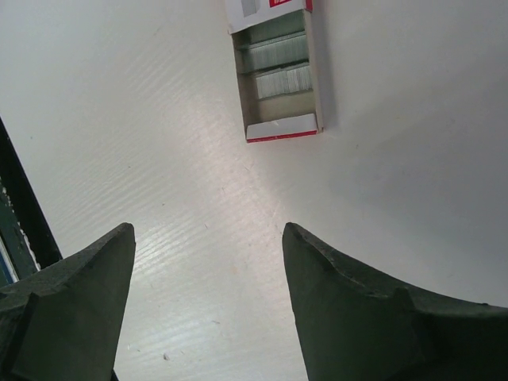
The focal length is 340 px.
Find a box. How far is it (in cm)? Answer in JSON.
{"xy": [271, 28], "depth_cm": 16.3}
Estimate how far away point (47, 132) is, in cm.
28.2
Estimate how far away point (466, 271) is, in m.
0.142
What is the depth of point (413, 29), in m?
0.137
